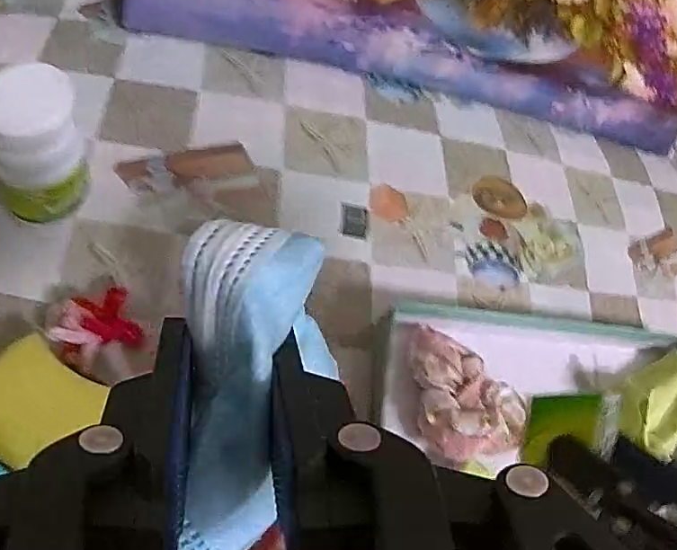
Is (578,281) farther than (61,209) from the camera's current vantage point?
Yes

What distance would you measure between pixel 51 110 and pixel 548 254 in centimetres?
38.1

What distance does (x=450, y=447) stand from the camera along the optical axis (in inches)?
12.38

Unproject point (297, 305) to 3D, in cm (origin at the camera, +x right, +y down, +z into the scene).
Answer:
(-0.8, 0.6, 11.2)

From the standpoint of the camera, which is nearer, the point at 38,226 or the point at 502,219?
the point at 38,226

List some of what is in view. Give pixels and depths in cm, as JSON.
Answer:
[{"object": "limp blue face mask", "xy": [245, 295], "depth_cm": 10.2}]

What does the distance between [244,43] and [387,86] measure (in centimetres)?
12.8

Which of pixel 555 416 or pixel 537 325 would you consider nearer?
pixel 555 416

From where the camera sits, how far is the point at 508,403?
0.329 metres

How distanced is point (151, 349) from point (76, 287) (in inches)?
2.39

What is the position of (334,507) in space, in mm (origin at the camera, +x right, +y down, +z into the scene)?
(1, 33, 73)

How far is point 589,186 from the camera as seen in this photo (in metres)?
0.488

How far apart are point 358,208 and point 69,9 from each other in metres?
0.299

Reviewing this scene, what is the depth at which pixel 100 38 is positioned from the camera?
38.7cm

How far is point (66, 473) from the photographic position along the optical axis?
2.59 inches

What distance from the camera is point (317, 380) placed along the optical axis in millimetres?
98

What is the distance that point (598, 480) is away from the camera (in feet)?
0.636

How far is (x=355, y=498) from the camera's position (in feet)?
0.248
